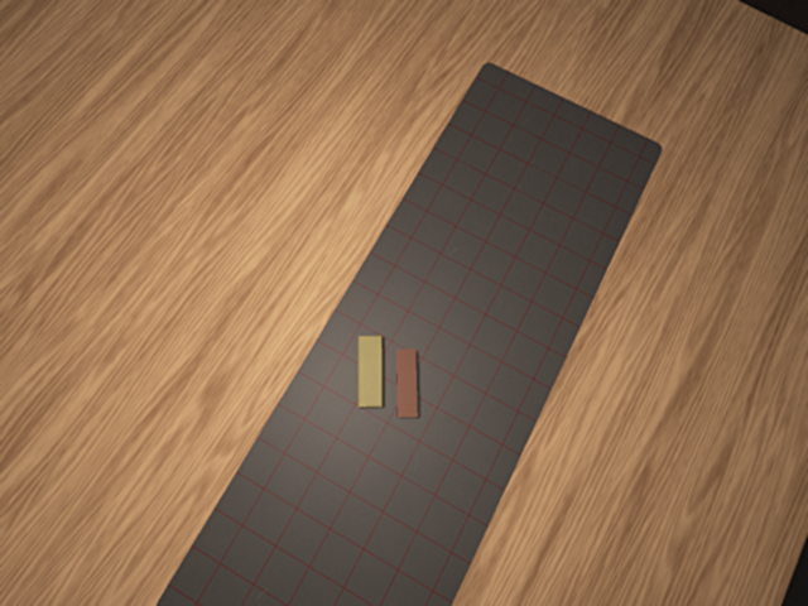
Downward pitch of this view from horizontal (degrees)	76
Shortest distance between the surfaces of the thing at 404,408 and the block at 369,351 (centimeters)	1.3
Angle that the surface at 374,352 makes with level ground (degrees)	1
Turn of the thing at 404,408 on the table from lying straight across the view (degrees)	89
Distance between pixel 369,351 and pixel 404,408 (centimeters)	6.3
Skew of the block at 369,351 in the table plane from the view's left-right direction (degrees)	89
